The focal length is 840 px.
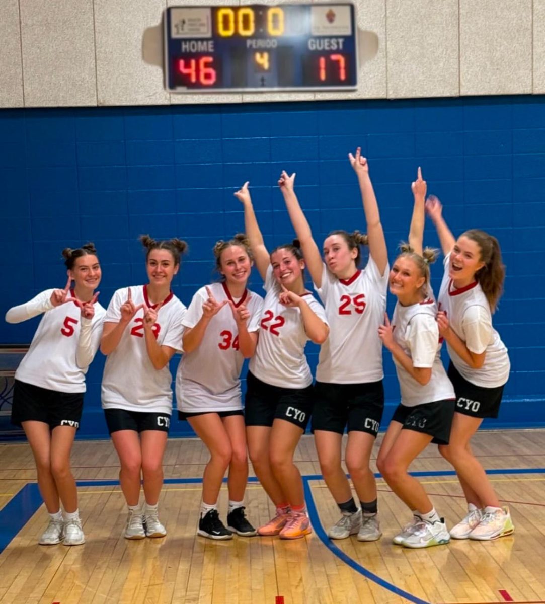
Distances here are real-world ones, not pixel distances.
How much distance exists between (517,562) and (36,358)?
2773mm

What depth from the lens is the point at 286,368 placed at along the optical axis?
4.68 meters

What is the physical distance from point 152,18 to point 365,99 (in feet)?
6.81

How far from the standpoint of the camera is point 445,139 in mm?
7863

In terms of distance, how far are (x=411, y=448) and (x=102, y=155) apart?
15.2 feet

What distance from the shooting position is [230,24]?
7.23 m

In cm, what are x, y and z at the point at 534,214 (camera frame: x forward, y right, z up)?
(791, 246, 83)

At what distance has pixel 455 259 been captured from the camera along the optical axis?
4.52 meters

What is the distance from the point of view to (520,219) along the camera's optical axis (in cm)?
791

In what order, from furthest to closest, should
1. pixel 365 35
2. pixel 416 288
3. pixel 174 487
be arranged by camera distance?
pixel 365 35, pixel 174 487, pixel 416 288

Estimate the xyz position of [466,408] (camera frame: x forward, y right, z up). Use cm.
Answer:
(460, 106, -58)

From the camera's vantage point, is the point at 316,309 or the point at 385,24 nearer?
the point at 316,309

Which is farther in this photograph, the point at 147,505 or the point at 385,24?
the point at 385,24

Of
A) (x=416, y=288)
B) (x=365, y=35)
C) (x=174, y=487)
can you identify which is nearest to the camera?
(x=416, y=288)

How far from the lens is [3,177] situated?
784 cm

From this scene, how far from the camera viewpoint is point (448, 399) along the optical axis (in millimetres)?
4480

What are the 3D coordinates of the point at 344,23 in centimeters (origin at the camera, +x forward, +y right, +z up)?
(757, 65, 250)

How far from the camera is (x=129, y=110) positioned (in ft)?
25.7

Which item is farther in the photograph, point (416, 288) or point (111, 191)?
point (111, 191)

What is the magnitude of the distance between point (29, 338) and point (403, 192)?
377 centimetres

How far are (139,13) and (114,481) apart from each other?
13.8ft

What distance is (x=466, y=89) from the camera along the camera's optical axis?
7781 mm

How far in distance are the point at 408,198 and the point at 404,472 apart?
13.0 ft
